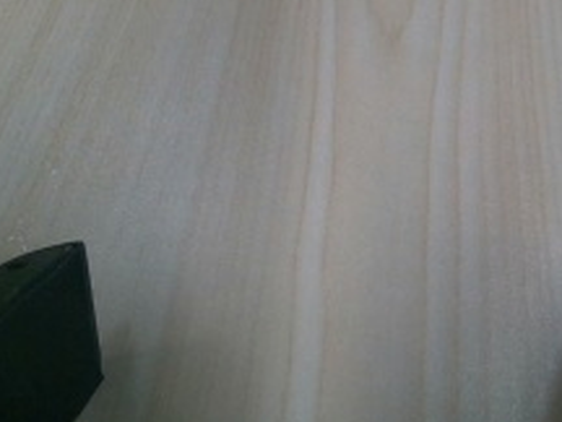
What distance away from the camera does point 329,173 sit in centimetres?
11.8

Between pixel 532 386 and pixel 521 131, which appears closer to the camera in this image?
pixel 532 386

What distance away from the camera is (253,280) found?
107 millimetres

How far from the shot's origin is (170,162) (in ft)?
0.394

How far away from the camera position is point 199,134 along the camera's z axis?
123 millimetres

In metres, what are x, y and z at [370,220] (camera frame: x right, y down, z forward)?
(0.018, 0.002, 0.112)

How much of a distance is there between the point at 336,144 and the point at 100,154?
0.050m

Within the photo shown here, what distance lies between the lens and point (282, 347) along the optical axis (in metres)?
0.101

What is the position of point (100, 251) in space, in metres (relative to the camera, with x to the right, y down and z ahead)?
(-0.035, 0.008, 0.111)

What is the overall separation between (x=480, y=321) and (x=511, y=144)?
4.1 centimetres

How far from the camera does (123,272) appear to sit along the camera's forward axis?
108 mm

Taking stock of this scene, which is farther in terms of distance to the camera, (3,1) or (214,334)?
(3,1)

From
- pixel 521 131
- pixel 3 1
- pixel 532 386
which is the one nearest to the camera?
pixel 532 386

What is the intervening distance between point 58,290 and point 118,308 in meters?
0.028

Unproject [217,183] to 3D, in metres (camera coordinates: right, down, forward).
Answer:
(-0.013, -0.005, 0.117)

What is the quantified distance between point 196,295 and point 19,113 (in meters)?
0.059

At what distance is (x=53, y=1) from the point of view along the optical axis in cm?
14.3

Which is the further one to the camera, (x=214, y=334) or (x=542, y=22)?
(x=542, y=22)

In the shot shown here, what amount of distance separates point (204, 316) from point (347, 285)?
0.089 ft

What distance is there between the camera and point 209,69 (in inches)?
5.19

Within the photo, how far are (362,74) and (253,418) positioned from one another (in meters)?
0.079

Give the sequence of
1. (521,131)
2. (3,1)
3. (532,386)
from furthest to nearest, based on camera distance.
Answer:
(3,1) → (521,131) → (532,386)

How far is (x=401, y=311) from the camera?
4.06 inches
